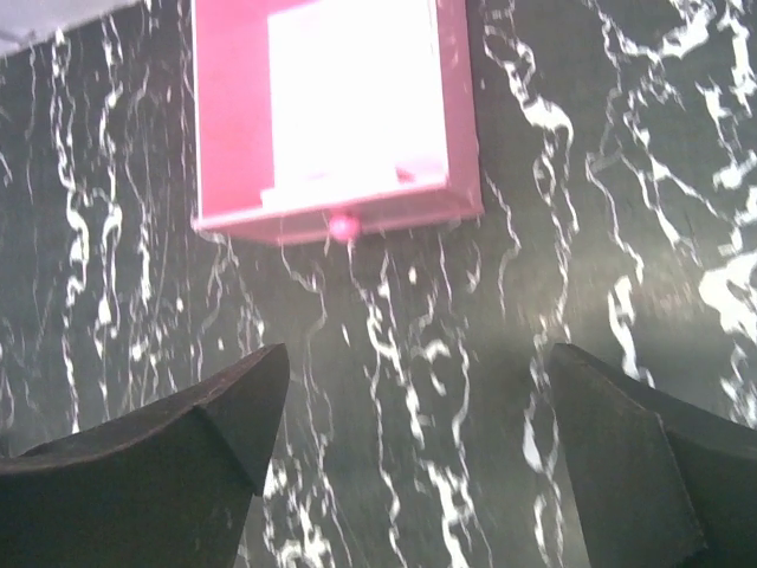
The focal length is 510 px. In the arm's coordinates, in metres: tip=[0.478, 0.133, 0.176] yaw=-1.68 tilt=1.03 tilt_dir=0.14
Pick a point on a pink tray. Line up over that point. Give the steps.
Pink tray: pixel (334, 77)
Spot straight below the gripper: (511, 345)
Gap right in the image ≈ -0.111 m
Gap up in the image ≈ 0.178 m
Image right, in the arm's axes = (cos(yaw), sin(yaw)) = (cos(-1.68), sin(-1.68)) = (-0.109, -0.994)
Image up, in the arm's axes = (-sin(yaw), cos(yaw)) = (0.994, -0.109)
Move = gap right × image right + gap up × image up = -0.111 × (-0.109, -0.994) + 0.178 × (0.994, -0.109) = (0.189, 0.091) m
Target = tip + move = (0.478, 0.133) + (0.189, 0.091) = (0.667, 0.224) m
Length of the move = √(0.189² + 0.091²) = 0.210 m
Lined up before the move (within 0.02 m)? 0.210 ≥ 0.02, so no
